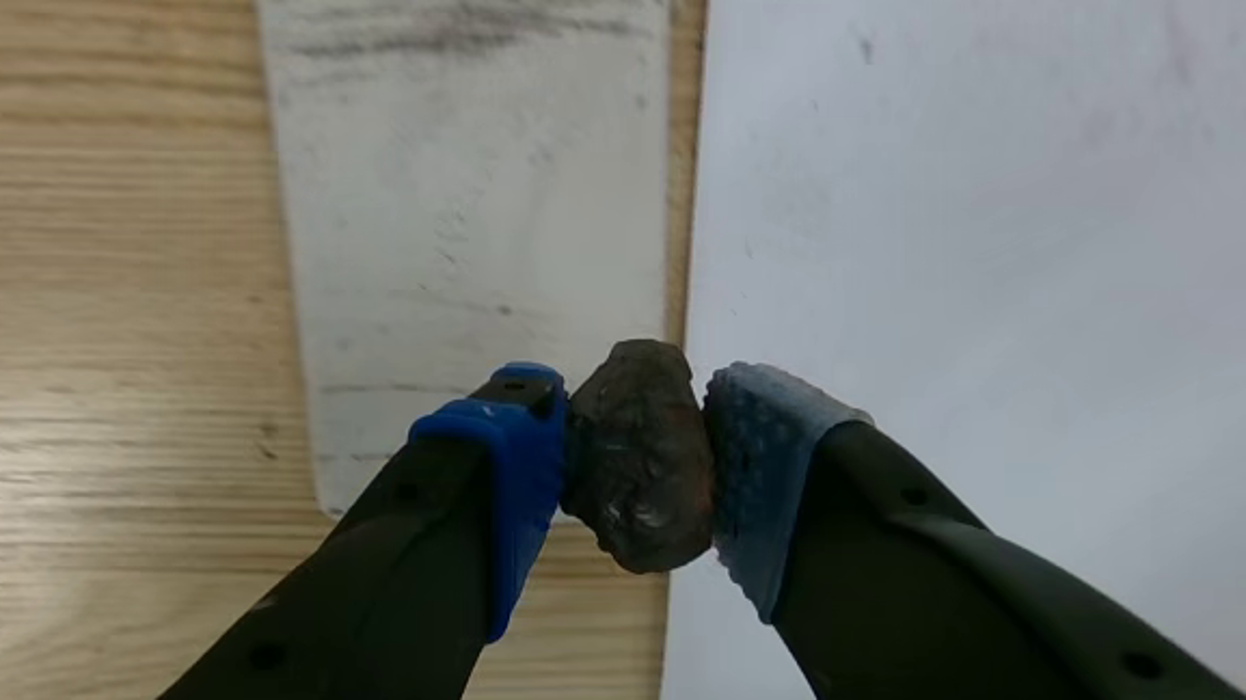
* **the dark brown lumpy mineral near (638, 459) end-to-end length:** 36 mm
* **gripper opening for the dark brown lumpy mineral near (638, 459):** 22 mm
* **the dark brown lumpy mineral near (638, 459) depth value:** 127 mm
